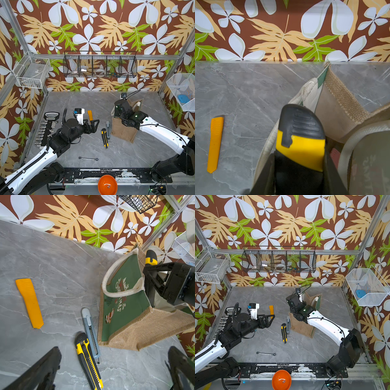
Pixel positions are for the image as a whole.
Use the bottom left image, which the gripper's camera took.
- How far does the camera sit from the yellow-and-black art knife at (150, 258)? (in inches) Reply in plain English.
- The yellow-and-black art knife at (150, 258) appears at a camera distance of 9.7in.
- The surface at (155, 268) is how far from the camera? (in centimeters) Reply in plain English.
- Along the camera's viewing axis, the surface at (155, 268) is 21.9cm out.
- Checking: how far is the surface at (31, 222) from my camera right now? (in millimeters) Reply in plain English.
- In this image, the depth of the surface at (31, 222) is roughly 493mm.
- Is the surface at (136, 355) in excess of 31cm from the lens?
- yes
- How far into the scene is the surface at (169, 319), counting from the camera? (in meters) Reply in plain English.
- In camera coordinates, the surface at (169, 319) has a depth of 0.271m.
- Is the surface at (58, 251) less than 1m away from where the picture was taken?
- yes
